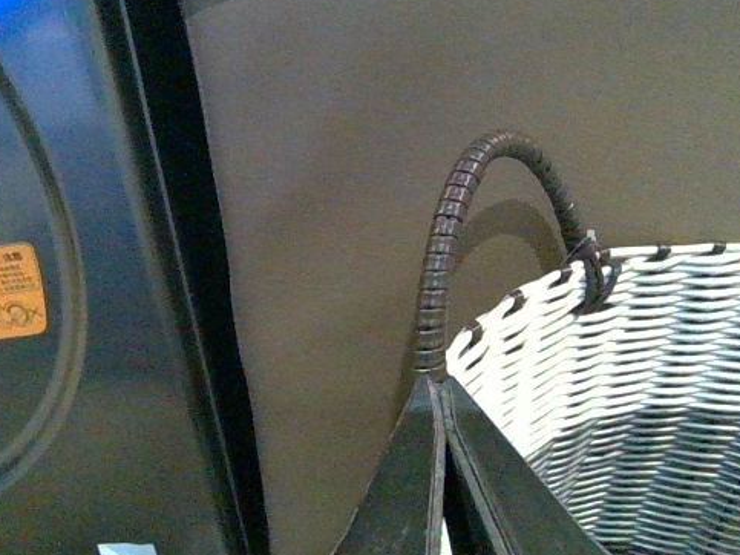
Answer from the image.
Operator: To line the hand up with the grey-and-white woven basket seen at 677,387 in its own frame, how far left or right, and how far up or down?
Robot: 6.7 inches to the right and 6.8 inches down
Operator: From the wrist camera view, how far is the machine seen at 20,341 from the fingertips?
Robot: 12.3 inches
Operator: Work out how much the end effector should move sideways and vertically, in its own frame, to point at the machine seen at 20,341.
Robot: 8.0 inches to the left and 5.5 inches down
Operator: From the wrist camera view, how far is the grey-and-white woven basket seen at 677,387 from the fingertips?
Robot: 12.1 inches
